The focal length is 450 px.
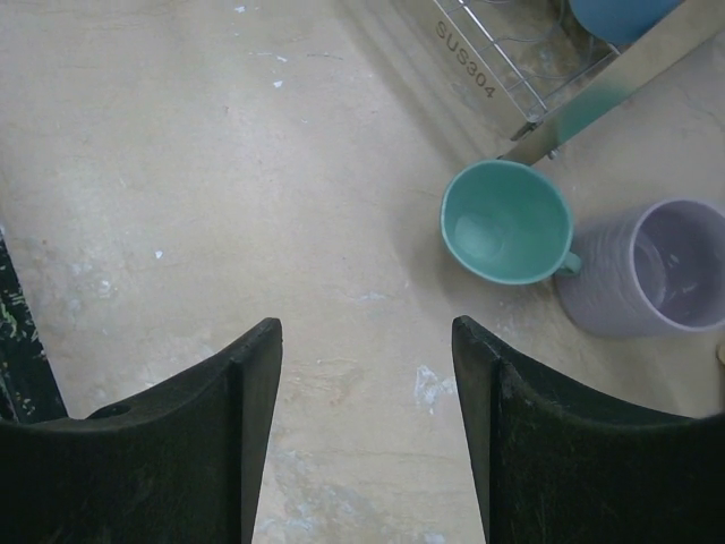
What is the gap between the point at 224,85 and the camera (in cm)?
35.4

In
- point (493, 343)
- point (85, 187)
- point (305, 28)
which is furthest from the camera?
point (305, 28)

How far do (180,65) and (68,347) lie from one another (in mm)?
232

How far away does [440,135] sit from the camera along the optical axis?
37.0 cm

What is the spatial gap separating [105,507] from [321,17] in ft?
1.315

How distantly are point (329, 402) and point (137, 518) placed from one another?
0.278 metres

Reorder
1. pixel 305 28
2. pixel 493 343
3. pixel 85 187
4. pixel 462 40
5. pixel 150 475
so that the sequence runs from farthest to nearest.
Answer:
pixel 305 28, pixel 85 187, pixel 462 40, pixel 493 343, pixel 150 475

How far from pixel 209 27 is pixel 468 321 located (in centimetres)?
34.9

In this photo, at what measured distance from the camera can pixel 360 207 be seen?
13.96 inches

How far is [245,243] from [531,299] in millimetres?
233

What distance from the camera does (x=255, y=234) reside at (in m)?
0.342

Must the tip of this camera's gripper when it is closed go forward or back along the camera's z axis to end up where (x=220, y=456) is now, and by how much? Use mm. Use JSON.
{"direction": "back", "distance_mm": 62}

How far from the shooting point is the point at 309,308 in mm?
341

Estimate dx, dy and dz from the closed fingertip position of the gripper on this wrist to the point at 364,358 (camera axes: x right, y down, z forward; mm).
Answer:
(-3, 46, 191)

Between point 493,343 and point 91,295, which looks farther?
point 91,295

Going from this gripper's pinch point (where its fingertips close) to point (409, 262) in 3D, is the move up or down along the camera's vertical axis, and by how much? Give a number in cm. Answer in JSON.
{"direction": "up", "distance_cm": 2.8}

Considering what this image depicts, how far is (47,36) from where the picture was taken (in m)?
0.342

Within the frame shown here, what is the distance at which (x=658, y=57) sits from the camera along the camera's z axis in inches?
8.15

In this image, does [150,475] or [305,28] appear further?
[305,28]

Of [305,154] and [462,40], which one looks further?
[305,154]

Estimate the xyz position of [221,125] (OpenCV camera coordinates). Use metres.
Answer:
(-0.117, -0.121, 0.349)

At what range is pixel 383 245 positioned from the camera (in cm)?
35.3

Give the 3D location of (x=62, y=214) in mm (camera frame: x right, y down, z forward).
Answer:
(-229, -47, 327)

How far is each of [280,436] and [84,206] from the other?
226mm

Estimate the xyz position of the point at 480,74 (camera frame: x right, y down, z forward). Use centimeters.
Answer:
(7.7, -14.2, 30.8)

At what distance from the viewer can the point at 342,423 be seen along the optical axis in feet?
1.093

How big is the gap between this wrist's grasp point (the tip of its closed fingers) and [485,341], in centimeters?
4.6
